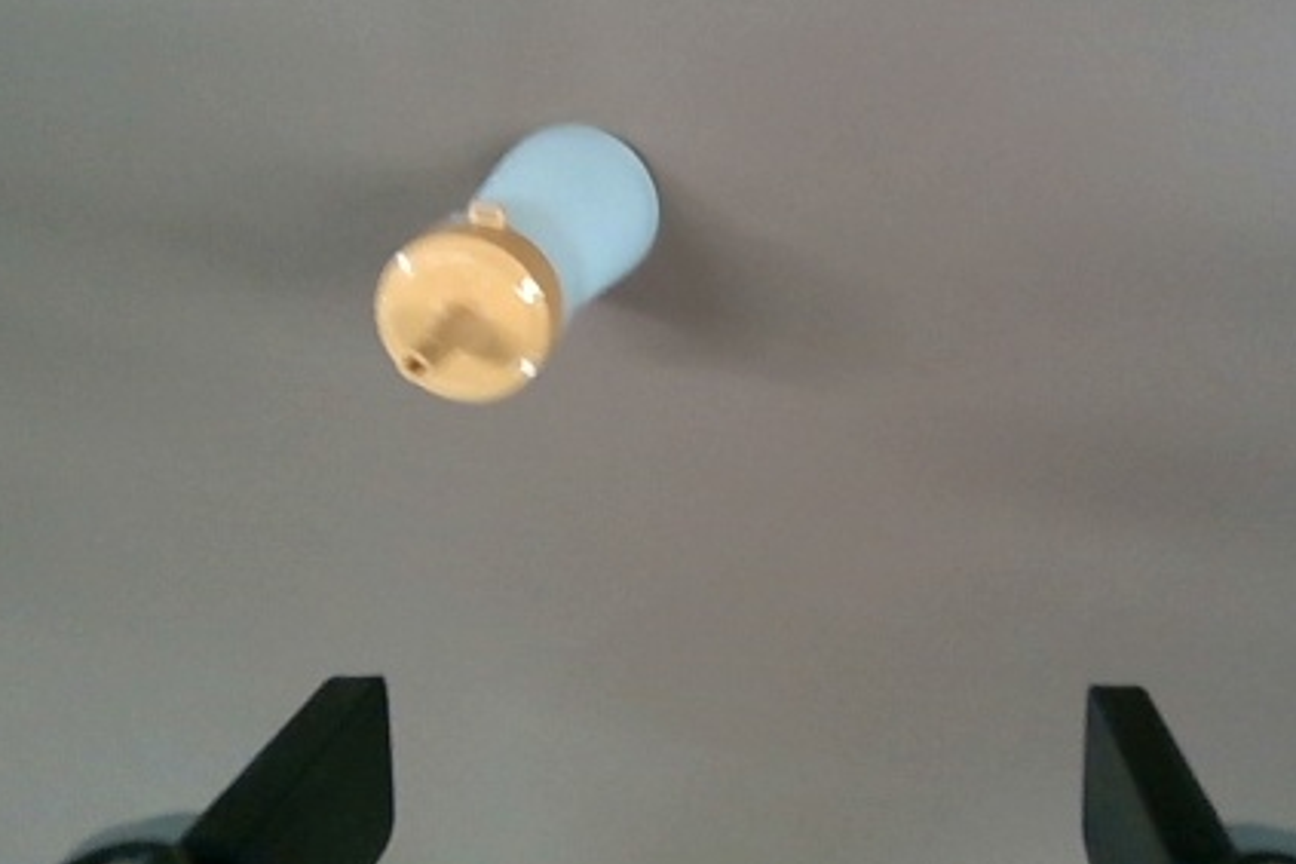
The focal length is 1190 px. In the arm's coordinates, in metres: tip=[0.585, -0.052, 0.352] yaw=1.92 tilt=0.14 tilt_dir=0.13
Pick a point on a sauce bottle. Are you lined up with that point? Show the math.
Sauce bottle: pixel (516, 274)
Spot straight below the gripper: (817, 206)
Gap right in the picture ≈ -0.086 m
Gap up in the picture ≈ 0.012 m, after correcting for the viewing angle (in raw pixels, the point is below the landing spot)
Picture right, in the arm's axes = (cos(yaw), sin(yaw)) = (cos(1.92), sin(1.92)) = (-0.342, 0.940)
Picture up, in the arm's axes = (-sin(yaw), cos(yaw)) = (-0.940, -0.342)
Move = gap right × picture right + gap up × picture up = -0.086 × (-0.342, 0.940) + 0.012 × (-0.940, -0.342) = (0.018, -0.085) m
Target = tip + move = (0.585, -0.052) + (0.018, -0.085) = (0.603, -0.137) m
Distance to move = √(0.018² + (-0.085)²) = 0.087 m
Lined up (within 0.02 m)? 0.087 ≥ 0.02, so no
